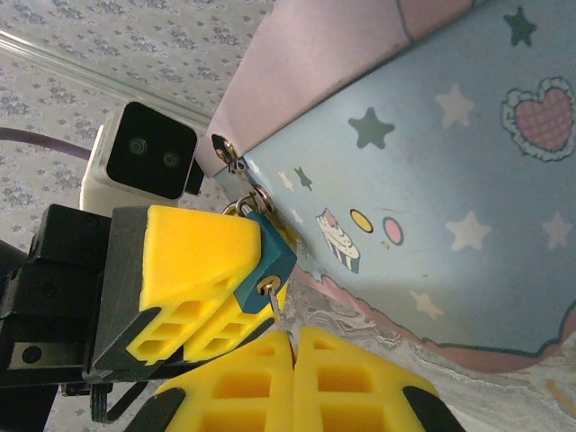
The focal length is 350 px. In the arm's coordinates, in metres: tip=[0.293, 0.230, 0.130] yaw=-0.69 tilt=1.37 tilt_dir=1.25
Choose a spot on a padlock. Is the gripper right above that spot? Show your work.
Padlock: at (267, 255)
Spot straight below the gripper: (553, 396)
Offset right in the picture ≈ 0.001 m
Offset up in the picture ≈ 0.027 m
Picture right, in the arm's axes = (cos(yaw), sin(yaw)) = (cos(-0.69), sin(-0.69)) = (0.771, -0.637)
Picture up, in the arm's axes = (-sin(yaw), cos(yaw)) = (0.637, 0.771)
Move = offset right × picture right + offset up × picture up = 0.001 × (0.771, -0.637) + 0.027 × (0.637, 0.771) = (0.018, 0.020) m
New position = tip + move = (0.293, 0.230) + (0.018, 0.020) = (0.311, 0.250) m
Length of the move = √(0.018² + 0.020²) = 0.027 m
Lined up (within 0.02 m)? 0.027 ≥ 0.02, so no
